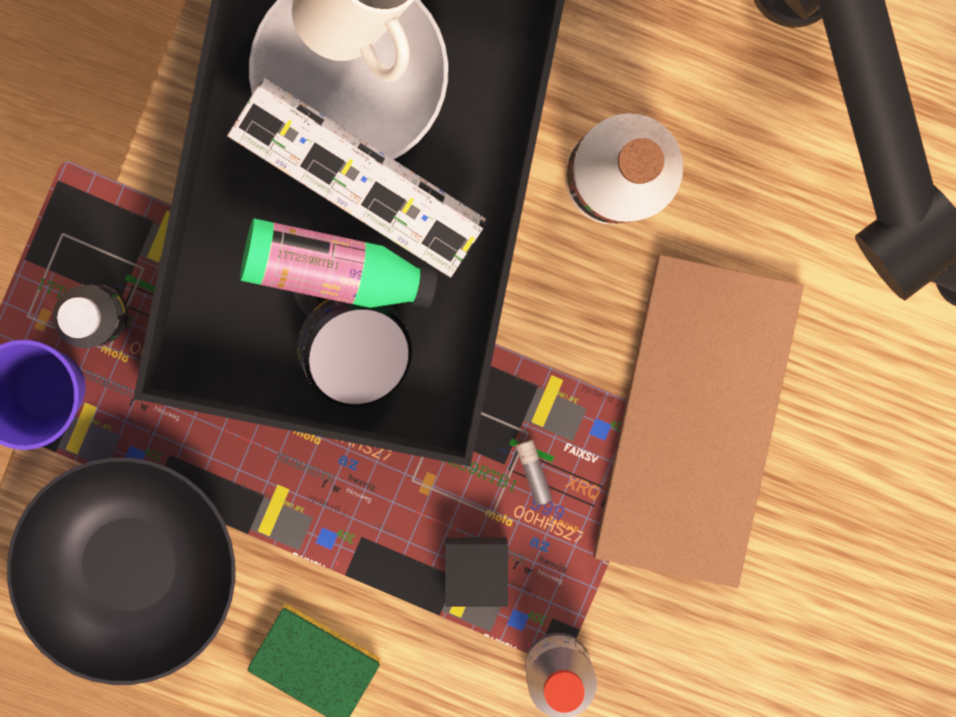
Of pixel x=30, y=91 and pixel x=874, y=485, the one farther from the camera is pixel x=30, y=91.
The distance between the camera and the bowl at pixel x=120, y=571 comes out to 192 centimetres.
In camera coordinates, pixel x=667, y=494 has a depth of 190 centimetres.
